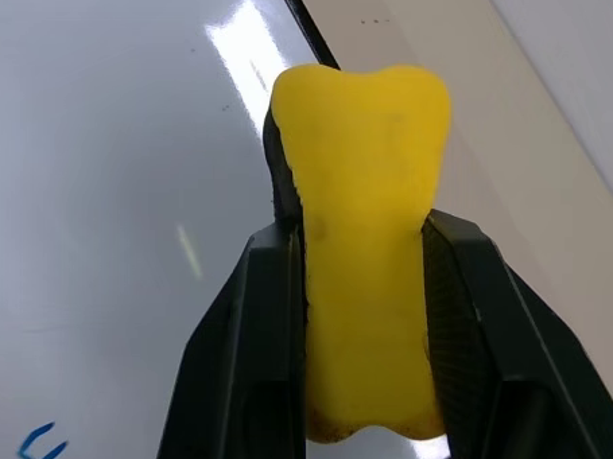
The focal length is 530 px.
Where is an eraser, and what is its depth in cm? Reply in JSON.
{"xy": [367, 256], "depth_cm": 9.1}
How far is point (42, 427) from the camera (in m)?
0.144
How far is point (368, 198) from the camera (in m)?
0.094
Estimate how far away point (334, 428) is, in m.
0.084
